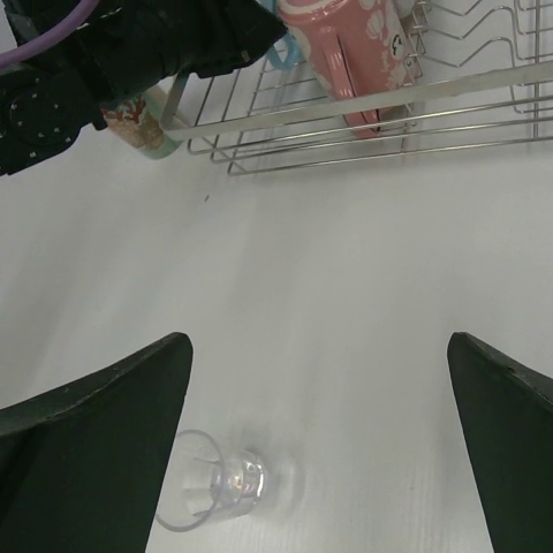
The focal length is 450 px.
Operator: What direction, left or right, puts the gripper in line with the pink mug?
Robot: Right.
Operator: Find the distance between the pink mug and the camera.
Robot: Roughly 35.8 centimeters.
